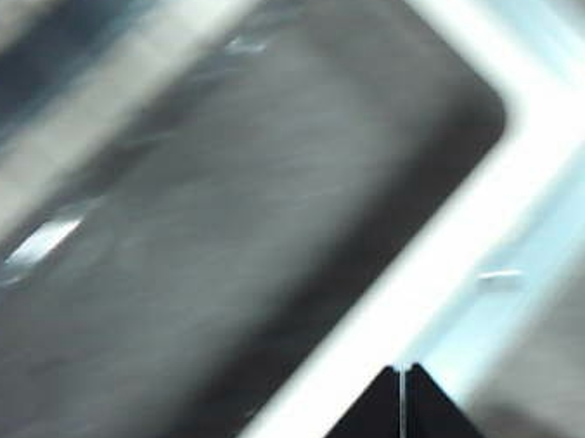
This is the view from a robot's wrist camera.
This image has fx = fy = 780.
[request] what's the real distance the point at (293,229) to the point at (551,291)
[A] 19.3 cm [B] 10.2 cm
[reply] B
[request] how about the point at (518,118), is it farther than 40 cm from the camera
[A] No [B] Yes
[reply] A
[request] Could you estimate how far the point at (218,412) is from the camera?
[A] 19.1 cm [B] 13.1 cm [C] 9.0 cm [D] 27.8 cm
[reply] D
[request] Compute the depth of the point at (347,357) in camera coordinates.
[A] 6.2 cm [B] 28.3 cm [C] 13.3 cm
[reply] B
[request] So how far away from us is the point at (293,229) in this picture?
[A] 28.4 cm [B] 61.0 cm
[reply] A
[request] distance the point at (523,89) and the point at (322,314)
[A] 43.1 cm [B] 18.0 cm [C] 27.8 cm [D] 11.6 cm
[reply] D
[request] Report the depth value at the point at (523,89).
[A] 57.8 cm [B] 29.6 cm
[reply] B
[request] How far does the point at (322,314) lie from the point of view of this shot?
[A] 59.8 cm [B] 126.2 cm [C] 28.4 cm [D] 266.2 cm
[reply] C
